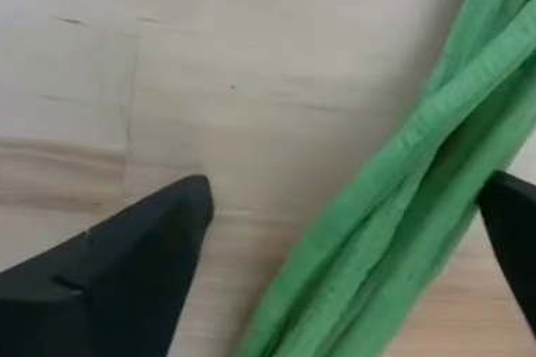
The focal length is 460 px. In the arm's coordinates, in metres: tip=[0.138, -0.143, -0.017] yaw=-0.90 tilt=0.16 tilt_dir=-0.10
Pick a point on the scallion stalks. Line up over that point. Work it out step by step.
Scallion stalks: pixel (468, 137)
Going straight down, the gripper lands at: (354, 202)
Offset right in the picture ≈ 0.028 m
Offset up in the picture ≈ 0.015 m
Picture right, in the arm's axes = (cos(yaw), sin(yaw)) = (cos(-0.90), sin(-0.90)) = (0.622, -0.783)
Picture up, in the arm's axes = (-sin(yaw), cos(yaw)) = (0.783, 0.622)
Move = offset right * picture right + offset up * picture up = 0.028 * (0.622, -0.783) + 0.015 * (0.783, 0.622) = (0.029, -0.013) m
New position = tip + move = (0.138, -0.143) + (0.029, -0.013) = (0.167, -0.156) m
Length of the move = sqrt(0.029^2 + (-0.013)^2) = 0.032 m
Lined up before moving (within 0.02 m)? 0.032 >= 0.02, so no
